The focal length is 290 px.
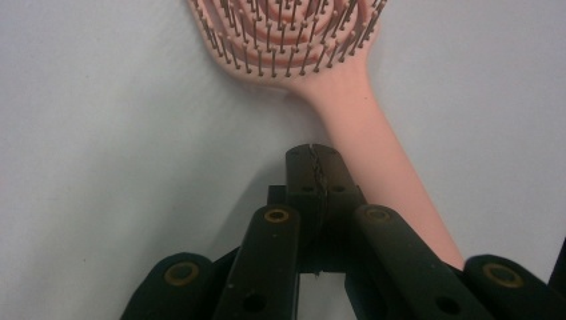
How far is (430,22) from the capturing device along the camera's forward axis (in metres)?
0.128

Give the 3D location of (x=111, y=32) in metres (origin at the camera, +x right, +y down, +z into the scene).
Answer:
(-0.074, -0.055, 0.124)

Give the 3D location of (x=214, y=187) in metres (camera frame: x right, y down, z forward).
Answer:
(-0.027, 0.011, 0.116)

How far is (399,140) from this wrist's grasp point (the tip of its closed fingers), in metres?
0.042

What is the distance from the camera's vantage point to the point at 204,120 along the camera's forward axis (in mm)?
119

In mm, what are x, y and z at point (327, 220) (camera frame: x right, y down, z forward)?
(12, 16, 79)

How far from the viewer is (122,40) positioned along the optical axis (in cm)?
12.3

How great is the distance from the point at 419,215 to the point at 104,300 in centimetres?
11.6

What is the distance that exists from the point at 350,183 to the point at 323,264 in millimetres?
24

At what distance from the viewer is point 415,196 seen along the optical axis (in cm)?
9.5

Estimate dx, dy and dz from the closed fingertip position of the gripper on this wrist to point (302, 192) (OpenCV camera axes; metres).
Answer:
(-0.004, 0.001, -0.036)

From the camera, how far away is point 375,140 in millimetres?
97

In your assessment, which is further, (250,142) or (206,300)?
(250,142)

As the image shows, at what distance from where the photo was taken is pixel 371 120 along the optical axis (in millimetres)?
98

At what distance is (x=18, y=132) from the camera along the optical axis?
0.117m

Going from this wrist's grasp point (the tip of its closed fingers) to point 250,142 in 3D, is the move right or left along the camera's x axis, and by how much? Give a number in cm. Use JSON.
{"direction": "left", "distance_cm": 2.3}

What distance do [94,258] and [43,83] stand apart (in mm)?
76

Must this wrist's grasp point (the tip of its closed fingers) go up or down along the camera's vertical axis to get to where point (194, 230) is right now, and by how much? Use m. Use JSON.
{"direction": "down", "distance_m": 0.020}

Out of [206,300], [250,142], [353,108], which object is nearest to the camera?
[206,300]

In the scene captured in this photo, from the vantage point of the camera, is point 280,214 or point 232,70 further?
point 232,70

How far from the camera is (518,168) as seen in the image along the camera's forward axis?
0.390ft

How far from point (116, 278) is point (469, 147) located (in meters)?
0.150

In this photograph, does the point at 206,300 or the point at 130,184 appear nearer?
the point at 206,300

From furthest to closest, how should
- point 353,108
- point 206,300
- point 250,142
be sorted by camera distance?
point 250,142 → point 353,108 → point 206,300

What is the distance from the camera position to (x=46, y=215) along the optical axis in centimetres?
11.2

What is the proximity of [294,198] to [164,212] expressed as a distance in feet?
0.203

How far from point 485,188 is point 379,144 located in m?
0.057
